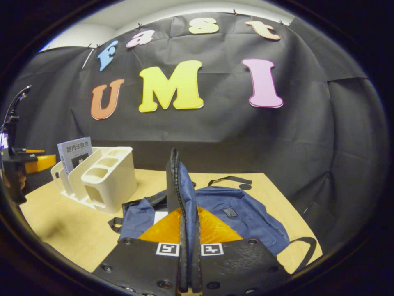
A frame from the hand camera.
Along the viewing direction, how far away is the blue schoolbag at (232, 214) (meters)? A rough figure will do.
0.31 meters.

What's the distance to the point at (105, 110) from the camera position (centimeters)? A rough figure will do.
72 centimeters.

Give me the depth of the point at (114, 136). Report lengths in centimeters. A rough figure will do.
73 centimeters.

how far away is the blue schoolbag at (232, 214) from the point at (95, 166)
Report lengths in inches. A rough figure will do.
18 inches.

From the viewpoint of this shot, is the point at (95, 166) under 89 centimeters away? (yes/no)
Yes.

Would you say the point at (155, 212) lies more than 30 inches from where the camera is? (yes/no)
No.

